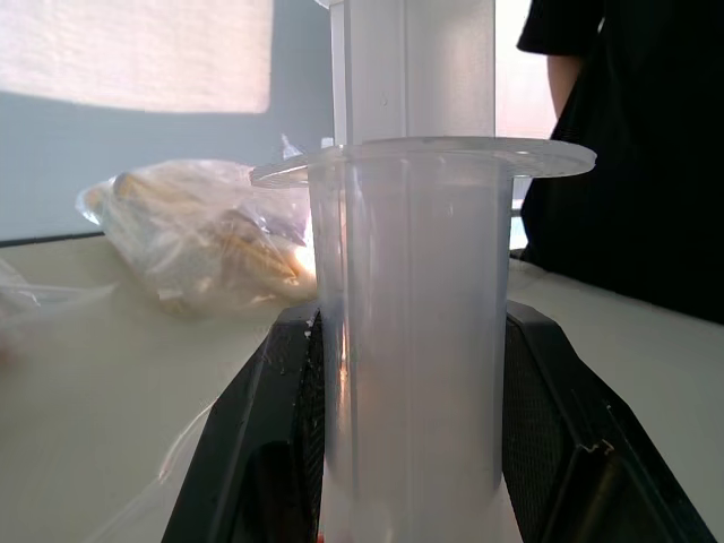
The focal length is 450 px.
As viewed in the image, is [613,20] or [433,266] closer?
[433,266]

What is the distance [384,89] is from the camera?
2.93 inches

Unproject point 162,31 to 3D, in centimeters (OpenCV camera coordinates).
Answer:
(-34.7, -42.5, 77.9)

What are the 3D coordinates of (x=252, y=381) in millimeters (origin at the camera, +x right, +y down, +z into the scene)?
(-16, 16, 67)

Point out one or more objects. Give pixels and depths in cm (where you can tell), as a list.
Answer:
- person (632, 147)
- syringe (413, 329): 7.4 cm

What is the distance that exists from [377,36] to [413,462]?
7.1 centimetres

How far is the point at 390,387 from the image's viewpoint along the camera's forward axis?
2.98 inches

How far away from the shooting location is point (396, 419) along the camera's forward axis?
7.6 cm

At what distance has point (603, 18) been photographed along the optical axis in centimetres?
52.0

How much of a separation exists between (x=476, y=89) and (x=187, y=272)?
1.128 feet

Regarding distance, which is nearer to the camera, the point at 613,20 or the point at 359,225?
the point at 359,225

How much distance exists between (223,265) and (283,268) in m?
0.053

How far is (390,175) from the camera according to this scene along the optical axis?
2.73 inches

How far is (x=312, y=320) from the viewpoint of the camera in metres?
0.082

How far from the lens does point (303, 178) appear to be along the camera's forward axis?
0.082 m

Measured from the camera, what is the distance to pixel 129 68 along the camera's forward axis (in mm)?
758
